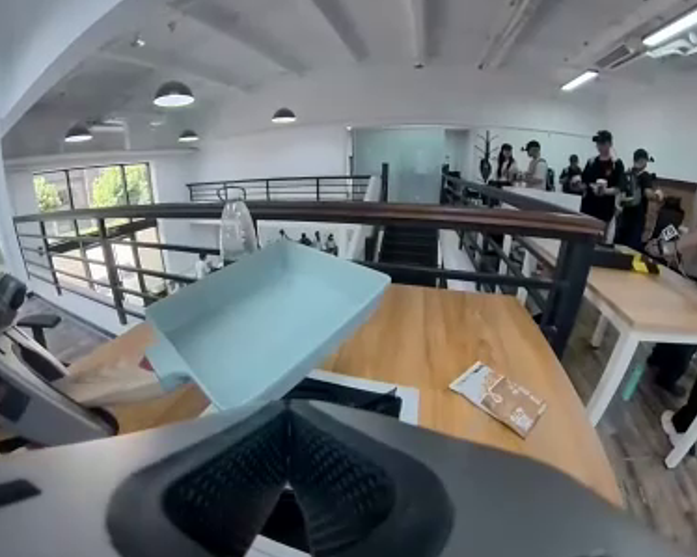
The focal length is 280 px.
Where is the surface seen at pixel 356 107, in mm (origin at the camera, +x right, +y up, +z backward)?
(284, 3606, -5373)

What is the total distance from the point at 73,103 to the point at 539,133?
945.5cm

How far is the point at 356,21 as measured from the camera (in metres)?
3.495

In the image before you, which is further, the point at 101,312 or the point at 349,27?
the point at 349,27

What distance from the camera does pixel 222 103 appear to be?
215.15 inches

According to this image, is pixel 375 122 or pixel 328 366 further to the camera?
pixel 375 122

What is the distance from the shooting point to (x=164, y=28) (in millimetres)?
2510

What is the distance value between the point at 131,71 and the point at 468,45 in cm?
611.3

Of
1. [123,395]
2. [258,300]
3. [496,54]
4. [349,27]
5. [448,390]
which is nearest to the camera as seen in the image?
[123,395]

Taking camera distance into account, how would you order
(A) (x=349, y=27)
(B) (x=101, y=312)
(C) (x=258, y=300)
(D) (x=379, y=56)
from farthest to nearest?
(D) (x=379, y=56) → (A) (x=349, y=27) → (B) (x=101, y=312) → (C) (x=258, y=300)

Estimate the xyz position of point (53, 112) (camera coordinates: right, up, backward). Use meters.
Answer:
(-5.319, 3.059, -2.886)

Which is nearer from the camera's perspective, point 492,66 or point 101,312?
point 101,312

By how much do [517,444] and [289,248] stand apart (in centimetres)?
44.3

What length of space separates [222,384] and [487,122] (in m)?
6.721

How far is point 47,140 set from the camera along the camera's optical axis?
297.8cm

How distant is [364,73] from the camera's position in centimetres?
504.7

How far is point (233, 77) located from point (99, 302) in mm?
5096

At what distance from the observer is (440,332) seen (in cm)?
65.9

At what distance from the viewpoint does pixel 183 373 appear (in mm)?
187

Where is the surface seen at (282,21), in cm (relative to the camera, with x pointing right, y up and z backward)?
(-83.6, 389.4, -319.3)

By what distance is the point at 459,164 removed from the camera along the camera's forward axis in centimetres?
579.4

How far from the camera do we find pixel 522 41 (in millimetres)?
3566

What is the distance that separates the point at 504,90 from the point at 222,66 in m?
5.625
